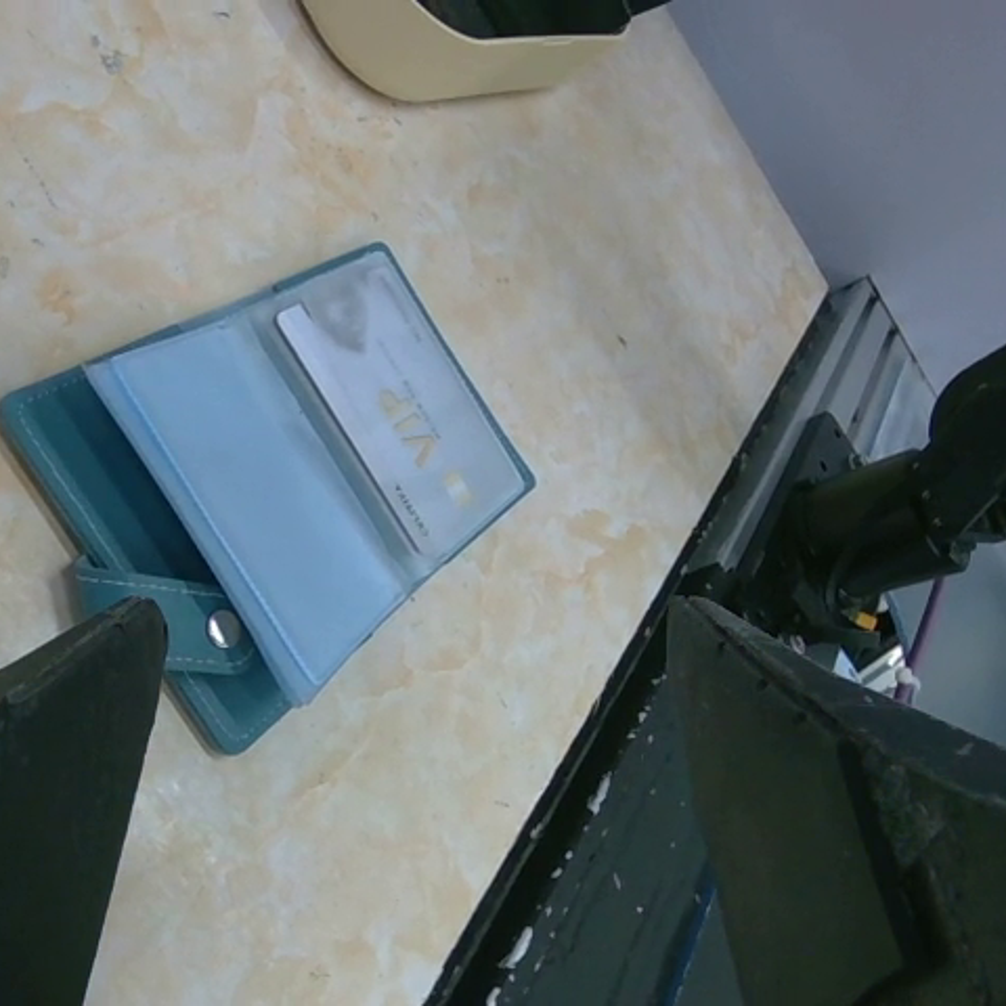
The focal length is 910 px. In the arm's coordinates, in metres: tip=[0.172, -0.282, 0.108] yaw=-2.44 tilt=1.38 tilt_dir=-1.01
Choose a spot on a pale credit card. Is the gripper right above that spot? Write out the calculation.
Pale credit card: pixel (418, 428)
Spot straight below the gripper: (161, 727)
Error right in the picture: about 0.067 m
Error up in the picture: about 0.103 m
Picture right, in the arm's axes = (cos(yaw), sin(yaw)) = (cos(-2.44), sin(-2.44)) = (-0.764, -0.645)
Picture up, in the arm's axes = (-sin(yaw), cos(yaw)) = (0.645, -0.764)
Move = error right * picture right + error up * picture up = 0.067 * (-0.764, -0.645) + 0.103 * (0.645, -0.764) = (0.015, -0.122) m
Target = tip + move = (0.172, -0.282) + (0.015, -0.122) = (0.187, -0.404) m
Length of the move = sqrt(0.015^2 + (-0.122)^2) = 0.123 m
Lined up (within 0.02 m)? 0.123 >= 0.02, so no
